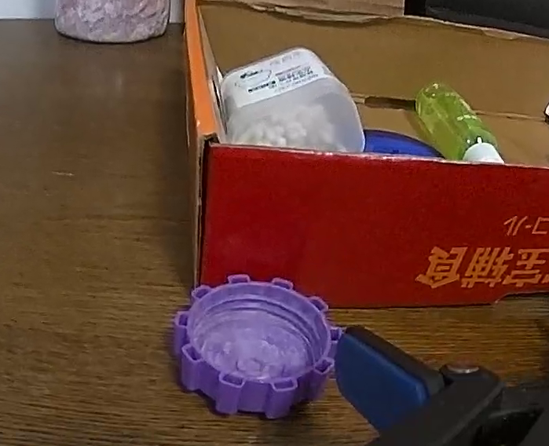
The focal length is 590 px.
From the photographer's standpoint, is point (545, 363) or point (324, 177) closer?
point (324, 177)

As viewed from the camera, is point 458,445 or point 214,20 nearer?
point 458,445

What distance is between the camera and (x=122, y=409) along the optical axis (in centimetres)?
17.9

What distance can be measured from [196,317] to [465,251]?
0.357 ft

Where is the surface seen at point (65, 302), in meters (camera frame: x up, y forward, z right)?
(-0.032, 0.216, -0.080)

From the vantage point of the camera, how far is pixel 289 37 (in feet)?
1.311

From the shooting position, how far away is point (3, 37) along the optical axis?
492 millimetres

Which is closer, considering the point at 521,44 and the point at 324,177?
the point at 324,177

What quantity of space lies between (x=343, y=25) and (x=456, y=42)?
92mm

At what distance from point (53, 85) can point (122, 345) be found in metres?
0.269

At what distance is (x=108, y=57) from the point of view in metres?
0.463

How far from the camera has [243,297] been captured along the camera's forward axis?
0.206 m

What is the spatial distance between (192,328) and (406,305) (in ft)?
0.320

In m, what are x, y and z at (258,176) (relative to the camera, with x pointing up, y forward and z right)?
(0.015, 0.193, -0.005)

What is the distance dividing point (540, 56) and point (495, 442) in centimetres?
42.0

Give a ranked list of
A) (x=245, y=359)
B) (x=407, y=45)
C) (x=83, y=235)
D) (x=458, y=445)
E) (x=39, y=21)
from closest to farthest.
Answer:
(x=458, y=445), (x=245, y=359), (x=83, y=235), (x=407, y=45), (x=39, y=21)

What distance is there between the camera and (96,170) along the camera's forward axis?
30.4 cm

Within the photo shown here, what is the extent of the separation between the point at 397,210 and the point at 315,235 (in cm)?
3.1

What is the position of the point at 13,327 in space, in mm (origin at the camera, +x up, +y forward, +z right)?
(-40, 200, -95)

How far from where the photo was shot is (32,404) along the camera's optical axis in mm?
173

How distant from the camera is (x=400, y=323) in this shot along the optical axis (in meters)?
0.234

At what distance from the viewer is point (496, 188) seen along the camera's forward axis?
20.9 cm

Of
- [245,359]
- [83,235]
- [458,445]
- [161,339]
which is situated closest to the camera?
[458,445]
